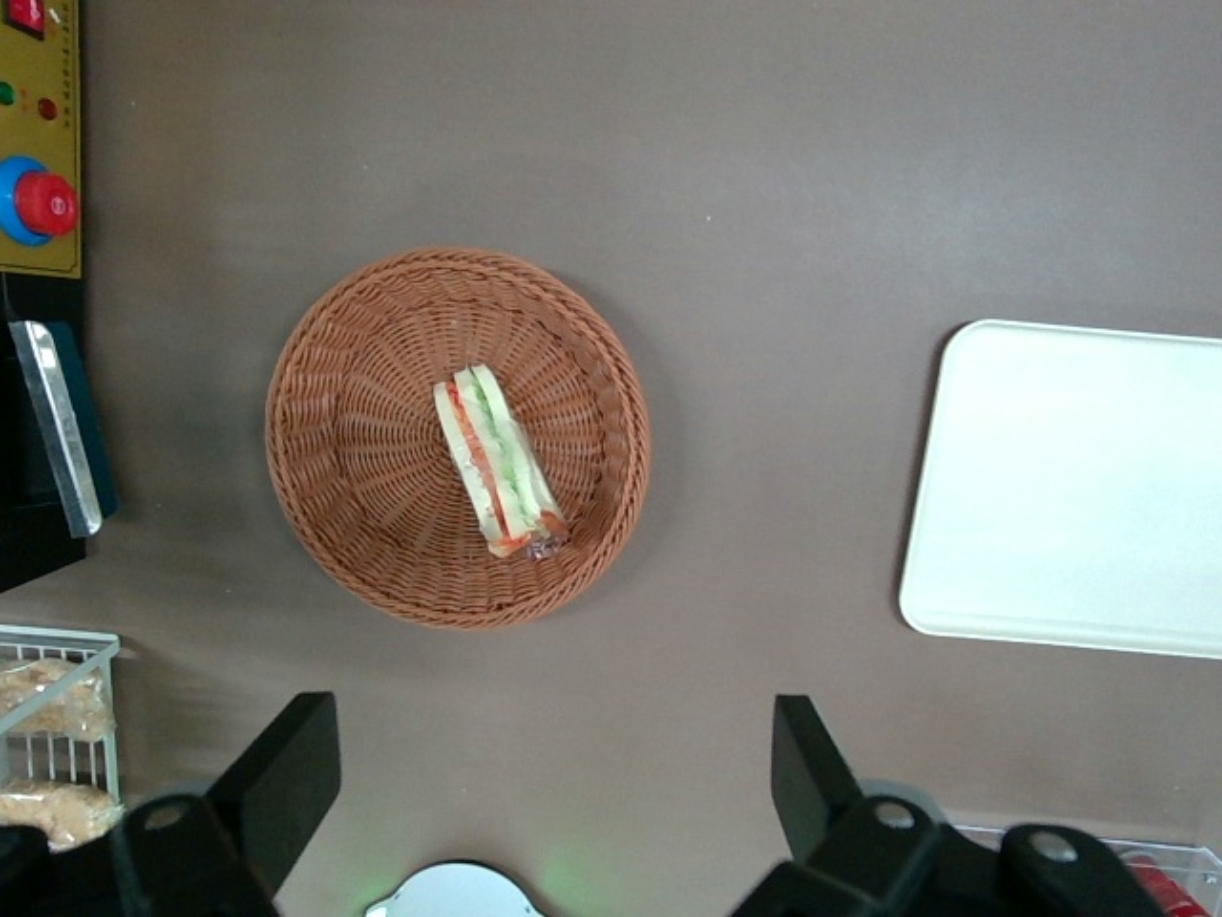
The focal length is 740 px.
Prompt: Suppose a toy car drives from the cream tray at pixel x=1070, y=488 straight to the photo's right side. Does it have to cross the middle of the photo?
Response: No

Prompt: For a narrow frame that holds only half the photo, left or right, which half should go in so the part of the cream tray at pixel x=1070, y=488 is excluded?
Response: Left

